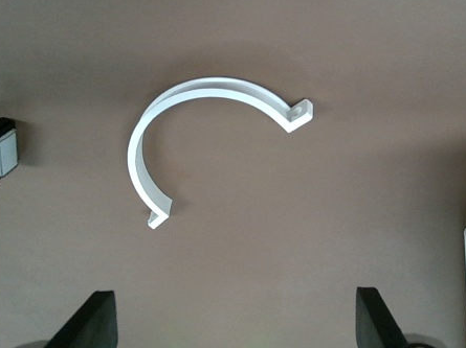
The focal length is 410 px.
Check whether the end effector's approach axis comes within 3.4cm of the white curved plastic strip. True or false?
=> false
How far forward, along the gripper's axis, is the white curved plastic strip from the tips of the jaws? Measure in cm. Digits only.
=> 18.4
